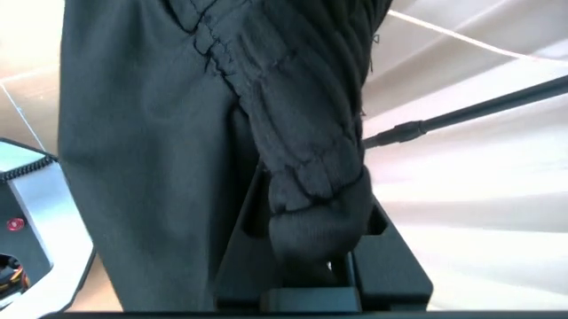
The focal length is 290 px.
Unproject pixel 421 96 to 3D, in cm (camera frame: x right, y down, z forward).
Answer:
(35.1, -16.4, 72.0)

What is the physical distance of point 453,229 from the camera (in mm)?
824

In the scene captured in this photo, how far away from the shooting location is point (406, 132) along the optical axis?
48.3 centimetres

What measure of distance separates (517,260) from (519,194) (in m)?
0.205

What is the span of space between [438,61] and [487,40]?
0.329ft

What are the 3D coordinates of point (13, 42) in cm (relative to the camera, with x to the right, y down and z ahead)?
(-85.3, -37.9, 89.7)

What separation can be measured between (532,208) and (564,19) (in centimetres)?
39.3

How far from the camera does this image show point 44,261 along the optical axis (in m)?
0.688

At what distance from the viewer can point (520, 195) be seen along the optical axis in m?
0.647

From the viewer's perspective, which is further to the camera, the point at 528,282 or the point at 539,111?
the point at 528,282

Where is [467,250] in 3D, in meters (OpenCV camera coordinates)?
(0.539, 0.260, 0.825)

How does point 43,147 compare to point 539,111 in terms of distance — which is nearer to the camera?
point 539,111

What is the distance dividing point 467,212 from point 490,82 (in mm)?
358

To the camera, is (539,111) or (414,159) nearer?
(539,111)

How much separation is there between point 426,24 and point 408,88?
154 millimetres

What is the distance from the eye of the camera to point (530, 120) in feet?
1.850

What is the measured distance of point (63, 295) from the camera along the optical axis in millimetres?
677

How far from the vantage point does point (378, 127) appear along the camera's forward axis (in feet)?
2.794

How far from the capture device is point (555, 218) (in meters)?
0.615

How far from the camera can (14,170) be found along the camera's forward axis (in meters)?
0.678

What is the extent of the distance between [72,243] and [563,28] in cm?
112.6
